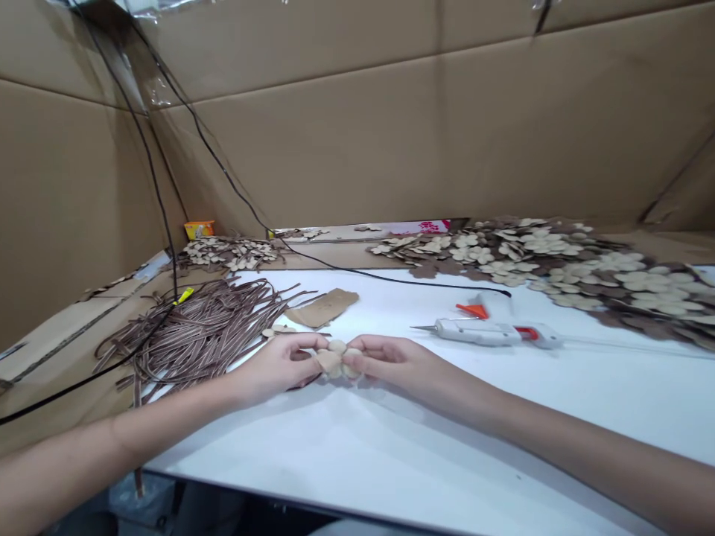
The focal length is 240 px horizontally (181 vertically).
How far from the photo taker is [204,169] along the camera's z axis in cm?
46.0

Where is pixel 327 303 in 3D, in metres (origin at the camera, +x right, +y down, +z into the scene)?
(-0.047, 0.077, 0.392)

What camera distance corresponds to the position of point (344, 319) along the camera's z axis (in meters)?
0.364

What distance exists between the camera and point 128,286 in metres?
0.396

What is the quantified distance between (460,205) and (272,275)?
0.466 metres

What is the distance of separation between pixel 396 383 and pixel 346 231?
1.945ft

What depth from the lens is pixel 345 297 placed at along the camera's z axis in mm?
413

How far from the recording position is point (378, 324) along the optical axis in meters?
0.363

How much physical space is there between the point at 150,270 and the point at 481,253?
0.707 meters

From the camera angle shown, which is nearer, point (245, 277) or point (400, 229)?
point (245, 277)

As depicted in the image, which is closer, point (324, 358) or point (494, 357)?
point (324, 358)

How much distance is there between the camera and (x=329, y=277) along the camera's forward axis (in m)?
0.476

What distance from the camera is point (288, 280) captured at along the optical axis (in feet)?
1.496

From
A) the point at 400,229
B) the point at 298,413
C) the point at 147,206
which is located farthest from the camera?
the point at 400,229

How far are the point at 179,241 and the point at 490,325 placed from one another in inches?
25.40

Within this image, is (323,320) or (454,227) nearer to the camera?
(323,320)

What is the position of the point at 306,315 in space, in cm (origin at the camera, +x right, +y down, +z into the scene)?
(-7.5, 9.7, 35.9)

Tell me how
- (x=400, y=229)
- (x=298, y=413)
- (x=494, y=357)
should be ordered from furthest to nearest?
(x=400, y=229)
(x=494, y=357)
(x=298, y=413)

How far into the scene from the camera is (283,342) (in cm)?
23.0

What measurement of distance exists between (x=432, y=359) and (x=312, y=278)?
281mm

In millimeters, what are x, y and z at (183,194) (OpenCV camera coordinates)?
(-423, -251, 488)

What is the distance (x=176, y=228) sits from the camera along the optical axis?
0.505 m

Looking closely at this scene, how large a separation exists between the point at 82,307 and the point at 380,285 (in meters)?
0.600
